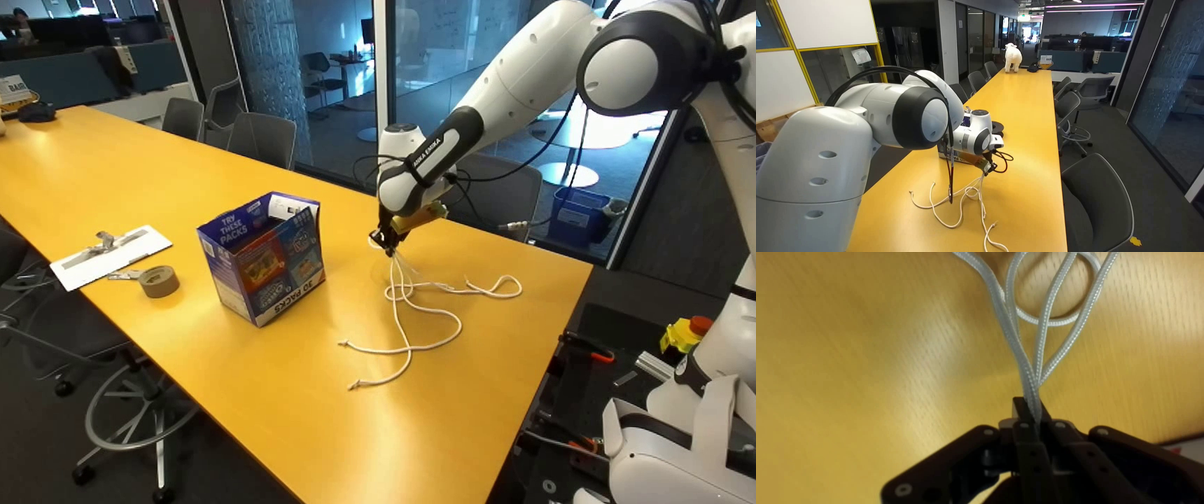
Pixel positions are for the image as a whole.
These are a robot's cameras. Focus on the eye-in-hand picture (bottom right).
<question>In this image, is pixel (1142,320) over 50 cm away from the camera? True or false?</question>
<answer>false</answer>
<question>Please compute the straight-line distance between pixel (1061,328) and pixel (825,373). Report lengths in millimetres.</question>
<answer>227 mm</answer>
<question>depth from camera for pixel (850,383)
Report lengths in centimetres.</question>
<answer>25.5 cm</answer>
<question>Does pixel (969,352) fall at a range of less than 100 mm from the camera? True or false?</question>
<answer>false</answer>
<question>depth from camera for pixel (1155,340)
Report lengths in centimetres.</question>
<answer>23.0 cm</answer>
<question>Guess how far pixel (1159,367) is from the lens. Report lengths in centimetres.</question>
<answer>24.2 cm</answer>
